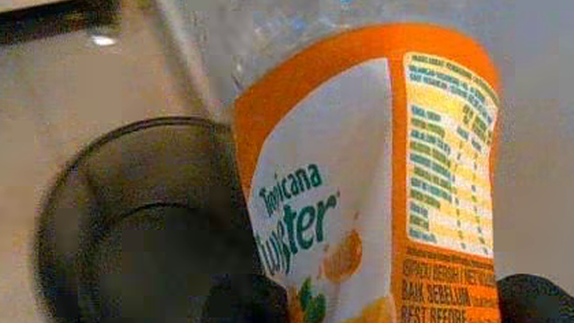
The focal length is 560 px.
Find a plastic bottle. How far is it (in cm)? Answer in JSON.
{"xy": [375, 245], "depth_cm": 7.4}
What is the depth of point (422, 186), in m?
0.077
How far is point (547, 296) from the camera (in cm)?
8.0
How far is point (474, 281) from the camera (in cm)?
7.9
